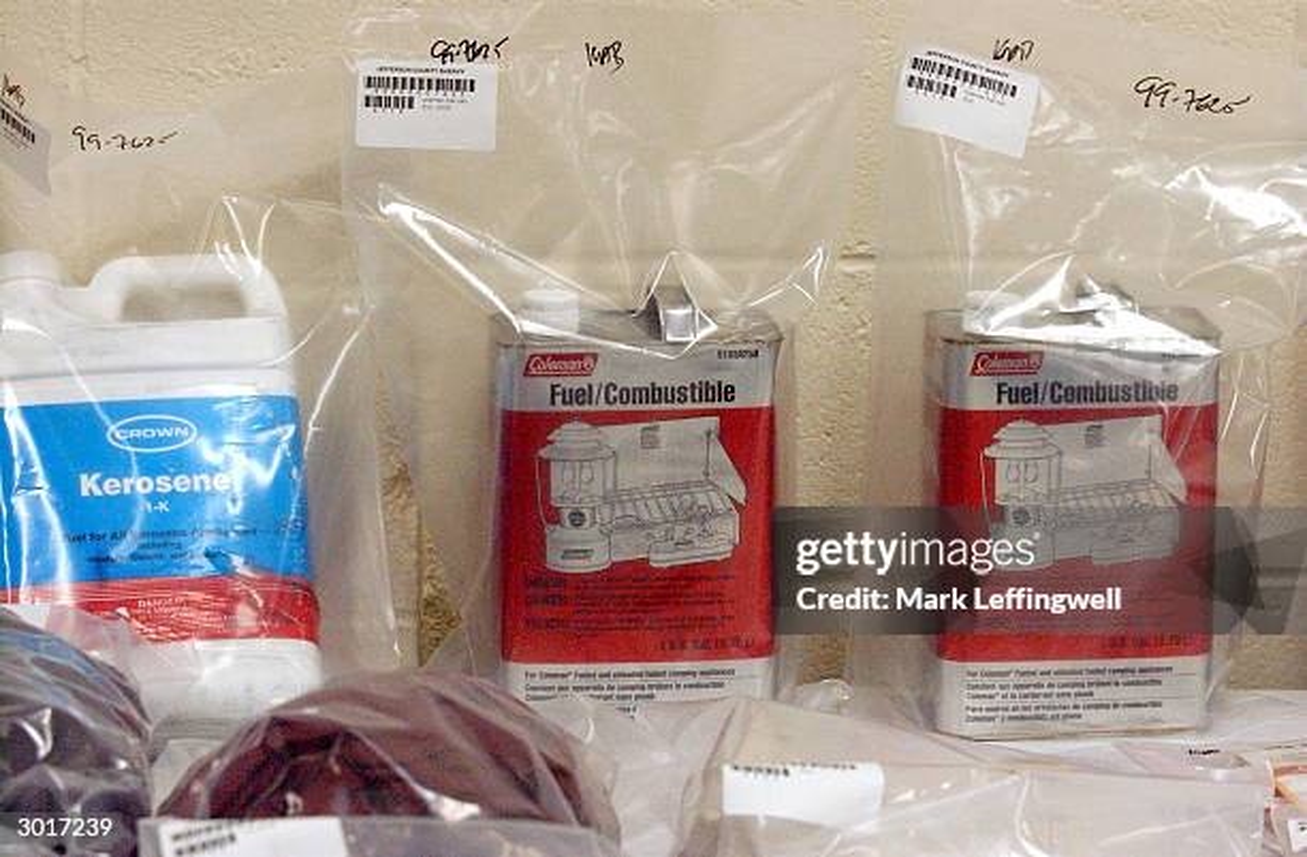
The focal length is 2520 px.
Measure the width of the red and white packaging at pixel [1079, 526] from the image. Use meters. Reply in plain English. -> About 0.16 m across.
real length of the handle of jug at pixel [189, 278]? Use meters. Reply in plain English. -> Probably 0.11 m.
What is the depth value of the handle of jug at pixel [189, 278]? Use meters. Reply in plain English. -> Depth: 1.52 m.
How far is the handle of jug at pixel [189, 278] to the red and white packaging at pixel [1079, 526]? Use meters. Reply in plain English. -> About 0.55 m apart.
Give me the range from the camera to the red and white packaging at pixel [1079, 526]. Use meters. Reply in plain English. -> Its depth is about 1.47 m.
